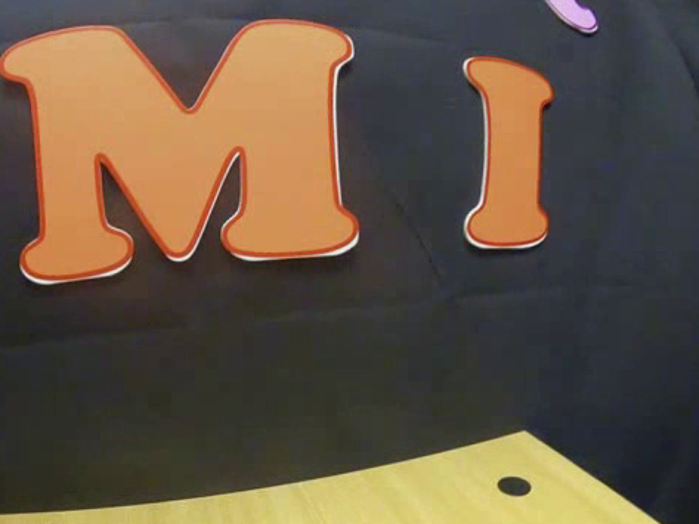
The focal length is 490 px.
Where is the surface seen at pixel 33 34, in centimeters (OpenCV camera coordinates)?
(-26.4, -27.4, 33.1)

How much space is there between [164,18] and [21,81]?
14.9cm

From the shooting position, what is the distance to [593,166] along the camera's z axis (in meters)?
0.62

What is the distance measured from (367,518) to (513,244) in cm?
43.6

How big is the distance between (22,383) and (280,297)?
11.77 inches

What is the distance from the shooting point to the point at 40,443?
1.381 feet

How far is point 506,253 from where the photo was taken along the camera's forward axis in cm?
59.0

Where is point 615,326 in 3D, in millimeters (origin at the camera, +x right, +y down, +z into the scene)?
(474, 90, 733)

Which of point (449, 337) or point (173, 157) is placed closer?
point (173, 157)

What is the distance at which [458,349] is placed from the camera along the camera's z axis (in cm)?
60.5

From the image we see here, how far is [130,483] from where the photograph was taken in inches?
19.01

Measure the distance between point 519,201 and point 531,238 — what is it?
6.0 centimetres

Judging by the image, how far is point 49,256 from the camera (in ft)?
1.25

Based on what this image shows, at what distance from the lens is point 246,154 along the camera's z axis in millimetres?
432

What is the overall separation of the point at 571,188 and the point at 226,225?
0.47 metres

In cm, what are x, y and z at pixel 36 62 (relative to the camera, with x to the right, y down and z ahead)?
(-26.1, -23.6, 33.7)

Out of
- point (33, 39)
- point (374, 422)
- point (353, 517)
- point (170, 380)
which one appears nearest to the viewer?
point (33, 39)

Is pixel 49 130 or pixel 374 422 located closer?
pixel 49 130

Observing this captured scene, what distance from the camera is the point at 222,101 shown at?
0.41m

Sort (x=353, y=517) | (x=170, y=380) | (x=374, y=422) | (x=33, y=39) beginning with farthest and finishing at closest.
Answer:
(x=374, y=422), (x=353, y=517), (x=170, y=380), (x=33, y=39)

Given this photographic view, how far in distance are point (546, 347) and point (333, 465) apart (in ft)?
1.24

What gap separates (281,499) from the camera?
1.802ft

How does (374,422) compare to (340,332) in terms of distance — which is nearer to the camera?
(340,332)
